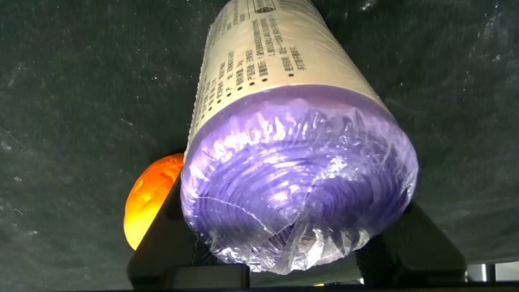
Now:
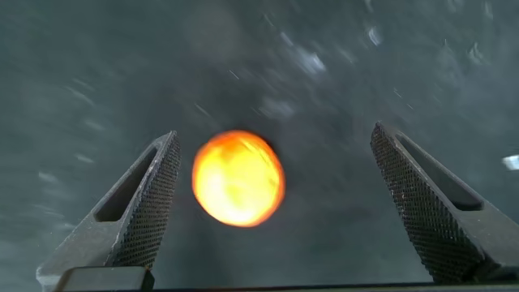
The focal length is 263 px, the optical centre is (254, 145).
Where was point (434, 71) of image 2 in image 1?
[467, 53]
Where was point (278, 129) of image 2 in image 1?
hidden
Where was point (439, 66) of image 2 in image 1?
[478, 44]
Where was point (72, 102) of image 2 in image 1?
out of view
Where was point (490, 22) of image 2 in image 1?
out of view
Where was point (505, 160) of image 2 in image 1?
out of view
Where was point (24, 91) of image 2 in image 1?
out of view
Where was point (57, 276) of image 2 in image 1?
on the gripper
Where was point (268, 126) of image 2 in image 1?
hidden
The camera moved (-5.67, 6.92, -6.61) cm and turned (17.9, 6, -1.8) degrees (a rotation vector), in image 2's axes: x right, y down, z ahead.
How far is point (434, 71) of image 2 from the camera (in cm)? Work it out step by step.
Same point in image 1: (467, 53)
Lens distortion: small
Without the rotation = (467, 53) rotated by (-17.9, -6, 1.8) degrees = (417, 147)
Disparity in y = 147 - 71 = 76 px
Pixels from centre = 147 - 145 = 2 px
Depth = (focal length * move down - pixels from centre * move ahead) / disparity = (263 * 6.92 - 2 * (-6.61)) / 76 = (1819.96 - (-13.22)) / 76 = 1833.18 / 76 = 24.1 cm
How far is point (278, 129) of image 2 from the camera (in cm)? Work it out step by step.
Same point in image 1: hidden, so can't triangulate
Depth: about 24.2 cm
